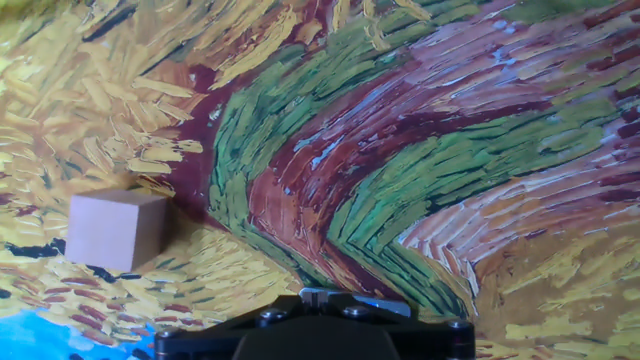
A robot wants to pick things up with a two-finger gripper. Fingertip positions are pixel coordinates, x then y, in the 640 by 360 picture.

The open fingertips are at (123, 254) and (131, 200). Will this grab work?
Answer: No

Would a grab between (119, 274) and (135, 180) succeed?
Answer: Yes

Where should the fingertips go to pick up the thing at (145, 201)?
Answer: [[119, 178], [126, 273]]

